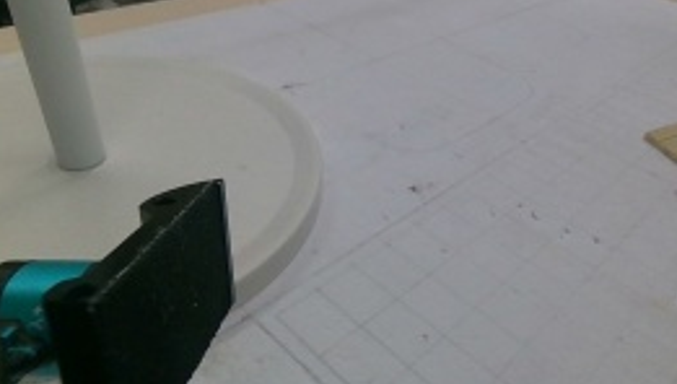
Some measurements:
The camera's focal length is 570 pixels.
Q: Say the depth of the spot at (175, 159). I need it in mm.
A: The depth is 264 mm.
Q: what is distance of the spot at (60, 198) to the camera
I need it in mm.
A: The camera is 237 mm from the spot at (60, 198).
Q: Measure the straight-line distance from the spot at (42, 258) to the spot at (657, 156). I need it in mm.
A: roughly 314 mm
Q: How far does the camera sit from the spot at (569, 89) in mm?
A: About 382 mm.
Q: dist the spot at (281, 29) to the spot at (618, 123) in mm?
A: Around 248 mm, point to point.
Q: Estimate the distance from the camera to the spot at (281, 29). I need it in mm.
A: Close to 424 mm.
